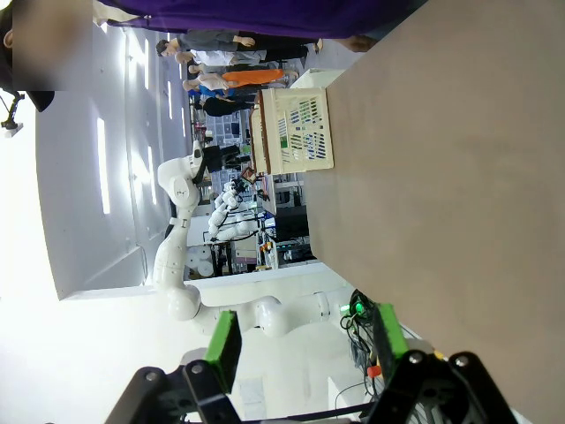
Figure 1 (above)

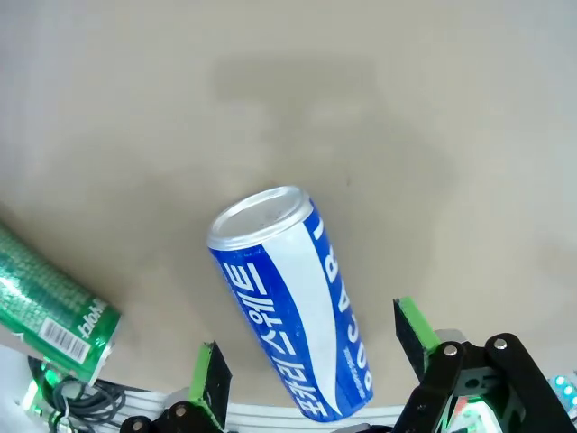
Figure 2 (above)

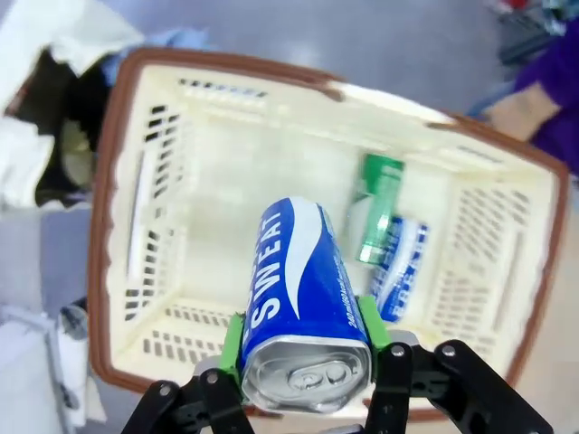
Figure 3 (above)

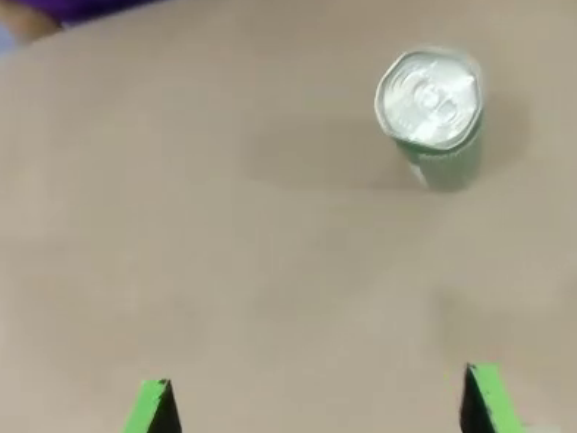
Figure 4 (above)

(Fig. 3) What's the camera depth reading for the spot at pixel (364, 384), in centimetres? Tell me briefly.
Maybe 11.2 cm.

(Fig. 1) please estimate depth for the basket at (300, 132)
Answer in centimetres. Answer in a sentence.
The camera is 86.0 cm from the basket at (300, 132).

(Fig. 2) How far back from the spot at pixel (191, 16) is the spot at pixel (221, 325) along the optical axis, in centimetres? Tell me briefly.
7.8 cm, approximately.

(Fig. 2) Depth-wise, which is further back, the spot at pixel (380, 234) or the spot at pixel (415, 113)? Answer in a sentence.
My answer is the spot at pixel (380, 234).

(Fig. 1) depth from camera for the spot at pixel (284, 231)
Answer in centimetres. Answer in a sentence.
The depth is 311.8 cm.

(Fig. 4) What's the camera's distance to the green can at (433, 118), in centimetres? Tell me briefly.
Estimated at 22.9 cm.

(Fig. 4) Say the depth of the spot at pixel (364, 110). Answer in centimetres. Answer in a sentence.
I'd say 35.6 cm.

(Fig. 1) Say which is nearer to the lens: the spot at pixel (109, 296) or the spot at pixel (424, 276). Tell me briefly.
the spot at pixel (424, 276)

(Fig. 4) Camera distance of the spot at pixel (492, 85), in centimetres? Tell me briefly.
Approximately 32.7 cm.

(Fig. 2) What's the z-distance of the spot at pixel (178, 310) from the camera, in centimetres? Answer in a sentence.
It's roughly 20.1 cm from the lens.

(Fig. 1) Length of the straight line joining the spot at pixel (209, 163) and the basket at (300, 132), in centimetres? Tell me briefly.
Best guess: 34.8 cm.

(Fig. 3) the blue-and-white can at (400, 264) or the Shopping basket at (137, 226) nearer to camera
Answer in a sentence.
The Shopping basket is the nearer one.

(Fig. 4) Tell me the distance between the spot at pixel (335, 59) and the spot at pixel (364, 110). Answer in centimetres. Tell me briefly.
Looks like 4.5 cm.

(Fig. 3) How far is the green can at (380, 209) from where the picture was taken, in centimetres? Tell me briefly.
Estimated at 36.9 cm.

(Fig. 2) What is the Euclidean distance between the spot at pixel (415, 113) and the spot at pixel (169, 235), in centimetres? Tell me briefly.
Approximately 15.3 cm.

